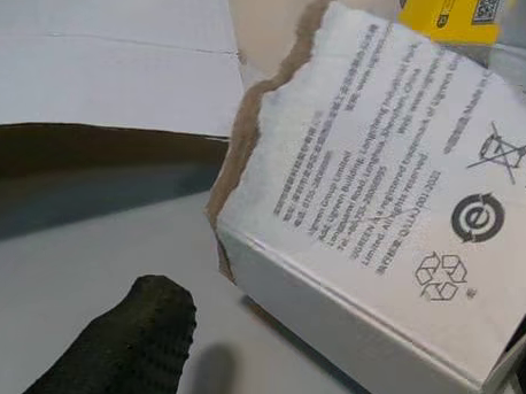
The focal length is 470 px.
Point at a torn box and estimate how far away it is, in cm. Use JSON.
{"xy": [401, 213], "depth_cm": 7.7}
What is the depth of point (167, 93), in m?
0.152
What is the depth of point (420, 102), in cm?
7.7
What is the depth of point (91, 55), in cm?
16.0
